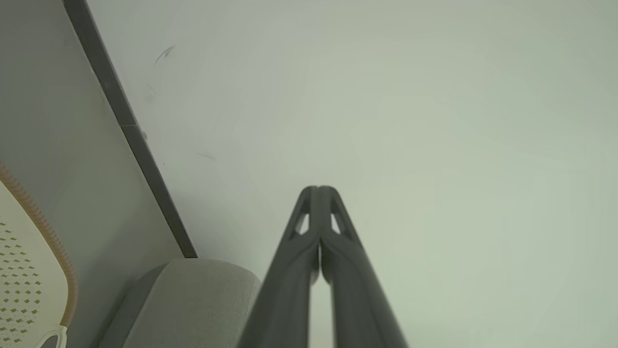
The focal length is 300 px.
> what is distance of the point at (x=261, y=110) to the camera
Roughly 75.4 centimeters.
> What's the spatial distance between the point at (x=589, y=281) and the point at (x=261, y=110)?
132.7 centimeters or so.
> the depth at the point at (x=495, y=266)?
Close to 100.6 centimeters.
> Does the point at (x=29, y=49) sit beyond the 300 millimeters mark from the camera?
Yep.
